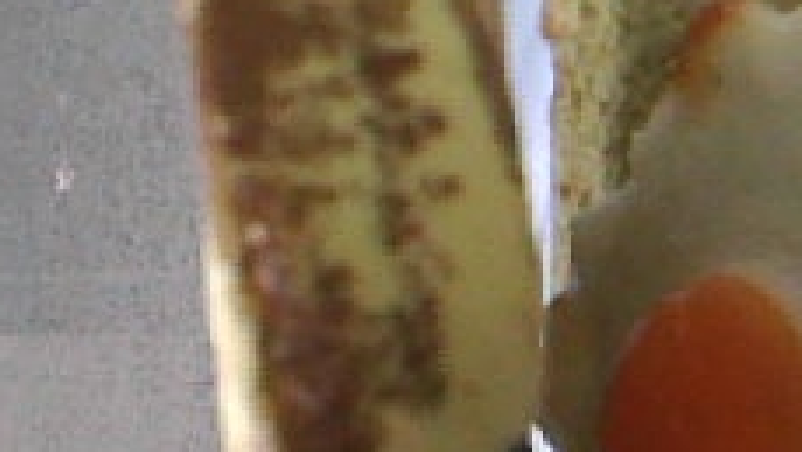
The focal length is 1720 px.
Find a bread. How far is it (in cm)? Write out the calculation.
Location: (372, 268)
Edges: (217, 392), (538, 363)
Span in the image = √((538 - 217)² + (392 - 363)²) = 322 px
Physical span ≈ 1.9 cm
Distance = focal length × physical span / span in the image = 1720 × 1.9 / 322 = 10.1 cm
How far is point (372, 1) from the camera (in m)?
0.100
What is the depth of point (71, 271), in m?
0.605
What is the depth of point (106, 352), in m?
0.559
